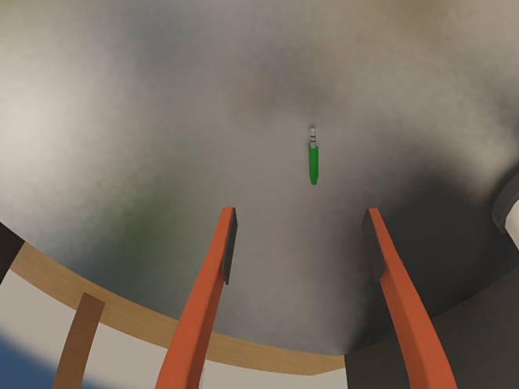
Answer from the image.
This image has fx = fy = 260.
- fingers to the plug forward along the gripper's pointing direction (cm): 6
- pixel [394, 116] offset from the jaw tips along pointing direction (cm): 6
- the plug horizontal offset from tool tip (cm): 1 to the right
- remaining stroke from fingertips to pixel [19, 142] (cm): 6
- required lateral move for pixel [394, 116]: right
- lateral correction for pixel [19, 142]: left
